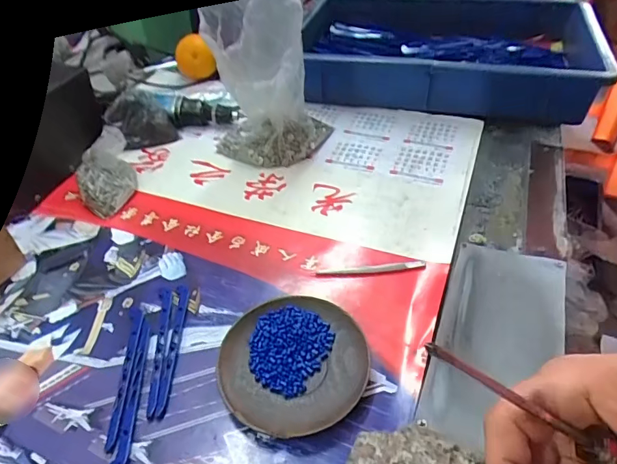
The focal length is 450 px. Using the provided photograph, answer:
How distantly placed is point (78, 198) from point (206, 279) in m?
0.216

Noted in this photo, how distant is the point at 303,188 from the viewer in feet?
1.735

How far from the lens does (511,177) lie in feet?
1.708

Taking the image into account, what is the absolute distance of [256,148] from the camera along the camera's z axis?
0.561 m

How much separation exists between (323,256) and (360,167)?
0.160 meters

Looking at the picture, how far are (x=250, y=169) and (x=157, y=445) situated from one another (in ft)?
1.074

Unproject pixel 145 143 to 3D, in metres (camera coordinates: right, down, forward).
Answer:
(-0.215, -0.117, 0.596)

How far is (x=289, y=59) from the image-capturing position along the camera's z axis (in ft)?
1.636

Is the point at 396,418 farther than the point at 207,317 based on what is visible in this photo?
No

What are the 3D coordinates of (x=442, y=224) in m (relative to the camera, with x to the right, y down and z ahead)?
(0.139, -0.008, 0.468)

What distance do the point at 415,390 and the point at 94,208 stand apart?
1.273 ft

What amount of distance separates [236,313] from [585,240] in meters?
1.128

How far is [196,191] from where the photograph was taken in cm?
53.8

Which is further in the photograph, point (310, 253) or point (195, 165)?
point (195, 165)

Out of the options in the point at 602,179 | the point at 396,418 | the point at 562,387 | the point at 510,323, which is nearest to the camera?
the point at 562,387

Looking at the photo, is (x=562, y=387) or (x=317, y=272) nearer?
(x=562, y=387)

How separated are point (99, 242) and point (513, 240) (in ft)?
1.393

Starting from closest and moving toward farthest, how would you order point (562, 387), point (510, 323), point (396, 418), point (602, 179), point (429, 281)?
point (562, 387)
point (396, 418)
point (510, 323)
point (429, 281)
point (602, 179)

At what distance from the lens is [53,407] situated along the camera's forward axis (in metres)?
0.345

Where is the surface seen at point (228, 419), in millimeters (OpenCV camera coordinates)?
(-58, 137, 330)

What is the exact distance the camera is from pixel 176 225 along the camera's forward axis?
1.615 ft

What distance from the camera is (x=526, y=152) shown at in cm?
55.8

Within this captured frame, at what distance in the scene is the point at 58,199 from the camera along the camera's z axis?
0.530m
